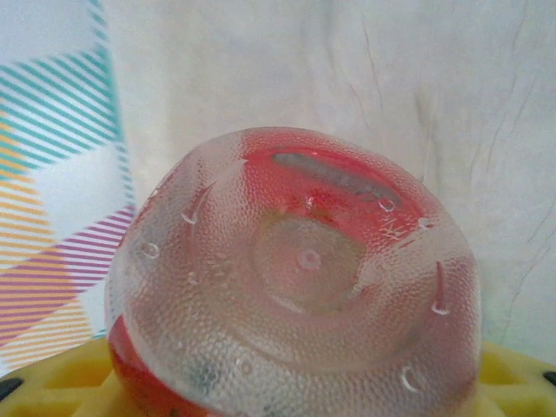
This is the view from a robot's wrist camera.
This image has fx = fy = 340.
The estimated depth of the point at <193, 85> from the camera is 9.6 inches.
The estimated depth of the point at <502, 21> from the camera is 5.3 inches.
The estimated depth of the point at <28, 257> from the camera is 12.9 inches.
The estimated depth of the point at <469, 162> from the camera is 6.6 inches.
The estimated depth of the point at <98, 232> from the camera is 15.2 inches.
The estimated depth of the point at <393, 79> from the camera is 6.6 inches.
